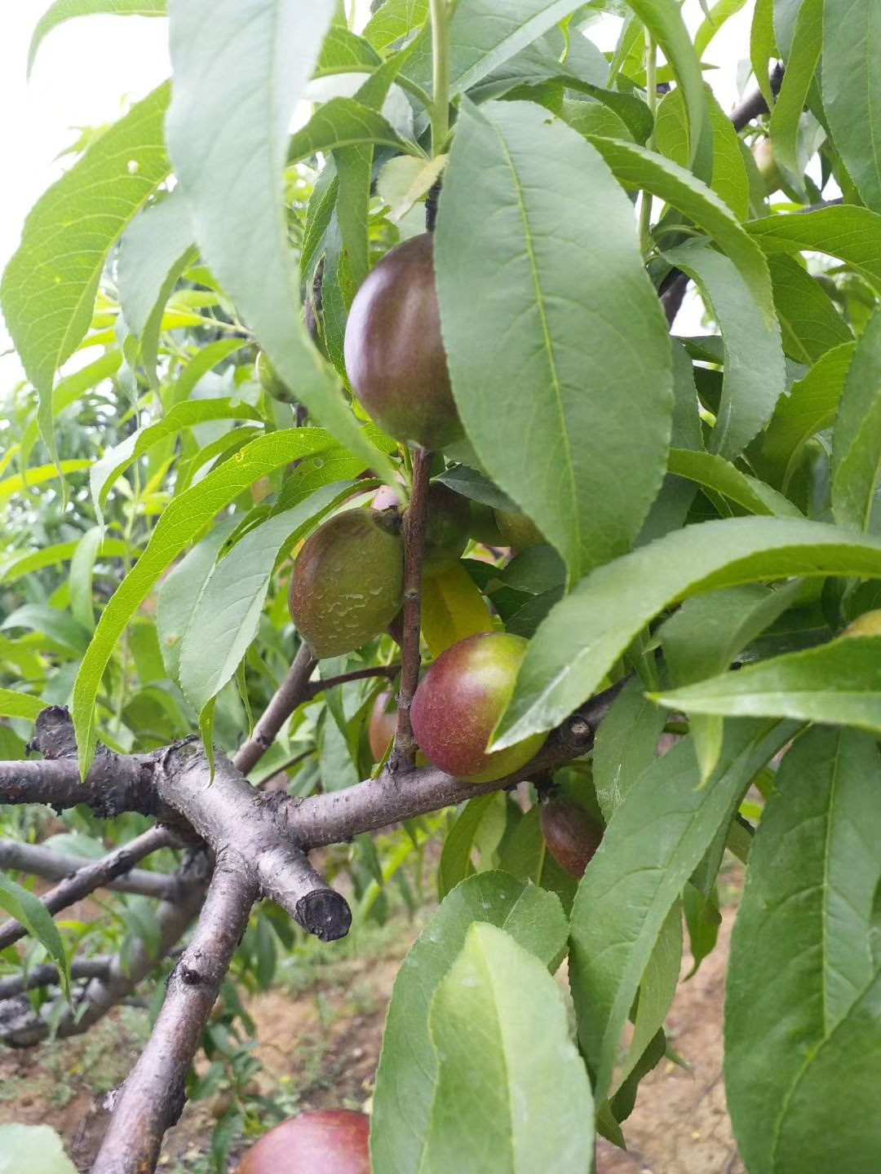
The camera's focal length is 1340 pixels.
Work out whether the narrow green leaf at (552, 331) or the thick brown branch at (430, 786) is the more distant one.
thick brown branch
What does the narrow green leaf at (552, 331) measure across, in cm? Roughly is fine.
5
how wide is the green unripe nectarine at (471, 708), more than 7 cm?
no
how far is it the thick brown branch at (430, 786) to the green unripe nectarine at (471, 708)
Report lengths in cm. Roughly is fine.
5
